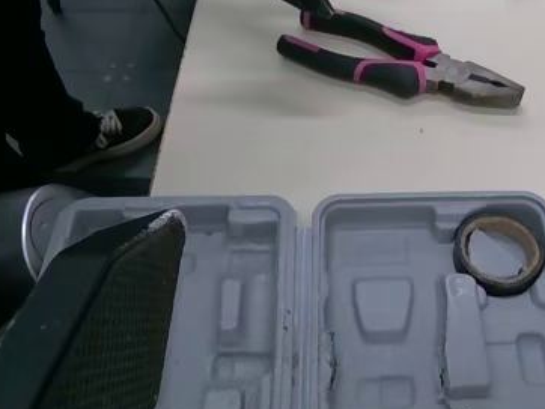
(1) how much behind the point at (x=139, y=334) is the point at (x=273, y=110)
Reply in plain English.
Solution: The point at (x=273, y=110) is farther by 28.2 cm.
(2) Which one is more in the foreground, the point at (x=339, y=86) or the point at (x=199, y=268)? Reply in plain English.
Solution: Going with the point at (x=199, y=268).
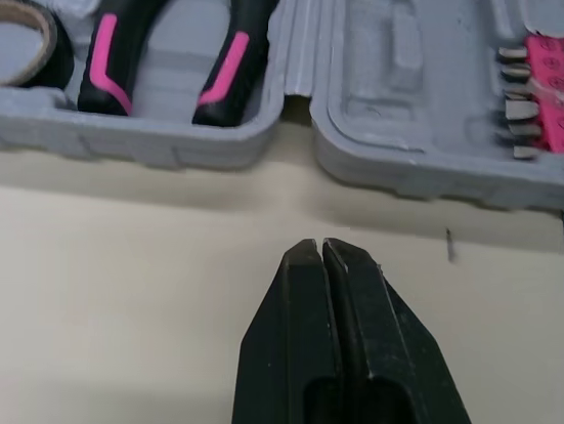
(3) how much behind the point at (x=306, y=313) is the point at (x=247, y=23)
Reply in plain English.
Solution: The point at (x=247, y=23) is farther by 5.7 cm.
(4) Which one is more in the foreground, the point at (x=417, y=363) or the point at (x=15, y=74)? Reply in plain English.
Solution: Going with the point at (x=417, y=363).
